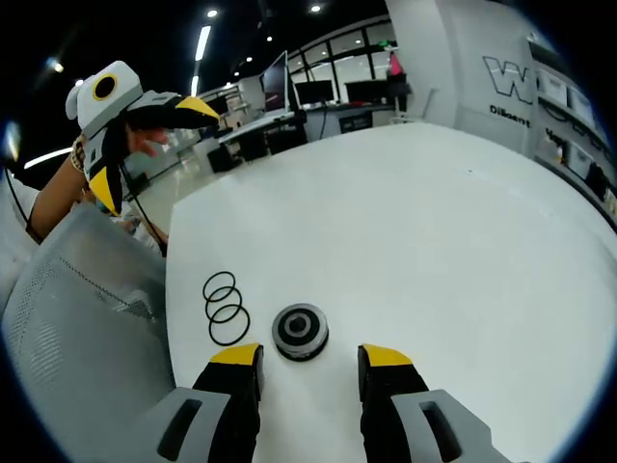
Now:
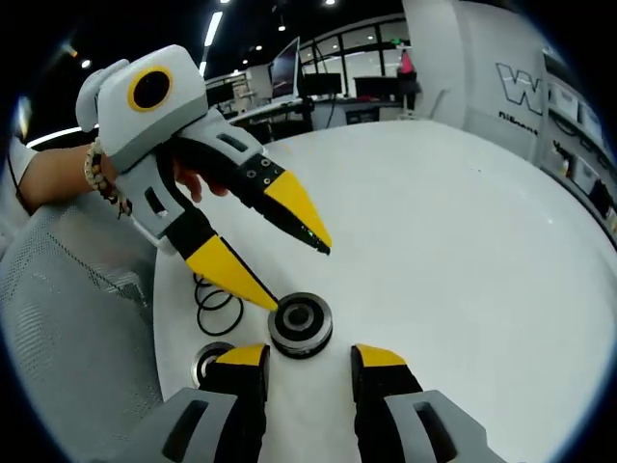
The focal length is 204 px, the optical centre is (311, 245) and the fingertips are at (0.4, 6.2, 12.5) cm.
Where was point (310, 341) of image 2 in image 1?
[309, 345]
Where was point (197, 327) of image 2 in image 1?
[209, 339]
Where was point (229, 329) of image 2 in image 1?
[238, 339]
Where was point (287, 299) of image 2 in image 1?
[287, 310]
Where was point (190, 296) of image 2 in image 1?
[201, 311]
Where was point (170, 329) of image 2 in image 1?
[183, 342]
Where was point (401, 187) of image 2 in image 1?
[393, 196]
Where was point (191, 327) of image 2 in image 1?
[204, 340]
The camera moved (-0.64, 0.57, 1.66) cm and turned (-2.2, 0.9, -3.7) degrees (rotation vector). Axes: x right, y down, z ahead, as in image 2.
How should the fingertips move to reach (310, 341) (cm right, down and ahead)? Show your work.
Match in image 1: (309, 345)
Lens distortion: small
Without the rotation = (309, 345) rotated by (2.2, -0.9, 3.7) degrees = (300, 335)
Disparity in x = 300 - 310 = -10 px
Pixels from centre = 300 - 311 = -11 px
Depth = (focal length · move right - pixels from centre · move ahead) / disparity = (204 · (-0.64) - (-11) · 1.66) / (-10) = (-130.56 - (-18.26)) / (-10) = -112.3 / (-10) = 11.2 cm
Right of the camera ≈ 0.0 cm
Down from the camera ≈ 5.7 cm
Offset = (right, down, depth) - fingertips = (0.0, 5.7, 11.2) - (0.4, 6.2, 12.5) = (-0.4, -0.5, -1.3) cm
Is that point where the fingertips would close? yes
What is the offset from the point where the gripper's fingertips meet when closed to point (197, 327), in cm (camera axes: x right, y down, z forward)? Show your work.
Match in image 1: (209, 339)
Lens distortion: too large to triangulate
Depth ≈ 14.1 cm
Right of the camera ≈ -9.5 cm
Down from the camera ≈ 6.8 cm
Offset = (right, down, depth) - fingertips = (-9.5, 6.8, 14.1) - (0.4, 6.2, 12.5) = (-9.9, 0.6, 1.6) cm
Is that point where the fingertips would close? no
